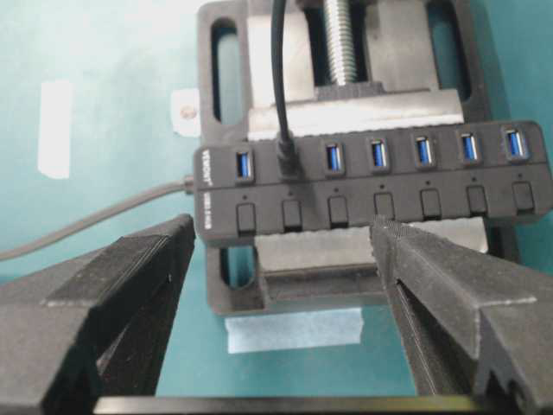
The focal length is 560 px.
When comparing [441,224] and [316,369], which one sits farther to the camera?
[316,369]

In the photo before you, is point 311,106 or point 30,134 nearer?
point 311,106

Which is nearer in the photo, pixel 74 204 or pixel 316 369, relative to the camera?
pixel 316 369

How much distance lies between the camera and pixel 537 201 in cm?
24.8

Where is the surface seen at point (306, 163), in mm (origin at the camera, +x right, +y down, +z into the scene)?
(15, -23, 257)

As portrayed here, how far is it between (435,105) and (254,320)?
140 mm

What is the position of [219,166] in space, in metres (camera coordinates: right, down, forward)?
(-0.025, -0.022, 0.258)

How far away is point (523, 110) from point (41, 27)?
0.972 feet

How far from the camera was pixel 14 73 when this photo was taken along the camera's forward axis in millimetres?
344

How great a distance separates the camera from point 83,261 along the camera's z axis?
0.354 feet

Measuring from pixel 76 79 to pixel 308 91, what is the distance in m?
0.146

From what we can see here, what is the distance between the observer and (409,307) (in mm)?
133

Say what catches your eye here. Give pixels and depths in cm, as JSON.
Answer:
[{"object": "small black rectangular USB plug", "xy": [285, 156], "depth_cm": 23.9}, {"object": "long narrow black bar-shaped hub", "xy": [371, 187], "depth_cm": 25.3}]

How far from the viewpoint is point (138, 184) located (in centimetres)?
32.0

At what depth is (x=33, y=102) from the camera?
0.338 metres

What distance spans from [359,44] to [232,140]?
0.092 m

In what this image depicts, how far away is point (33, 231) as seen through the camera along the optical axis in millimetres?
315

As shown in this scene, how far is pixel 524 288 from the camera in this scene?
92mm
